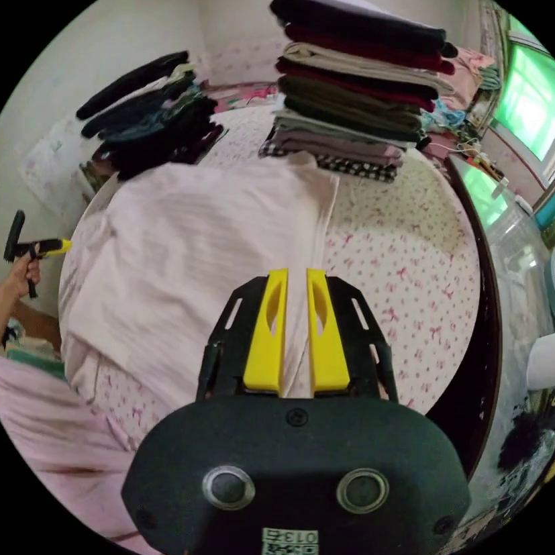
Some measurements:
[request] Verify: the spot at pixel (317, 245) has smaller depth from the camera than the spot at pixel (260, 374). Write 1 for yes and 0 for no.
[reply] 0
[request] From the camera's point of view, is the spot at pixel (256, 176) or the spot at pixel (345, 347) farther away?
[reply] the spot at pixel (256, 176)
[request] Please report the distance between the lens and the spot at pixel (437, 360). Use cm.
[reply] 21.4 centimeters.
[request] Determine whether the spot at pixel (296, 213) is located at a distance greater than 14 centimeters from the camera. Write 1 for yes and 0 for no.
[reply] 1
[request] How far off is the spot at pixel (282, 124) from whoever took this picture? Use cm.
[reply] 35.4 centimeters.
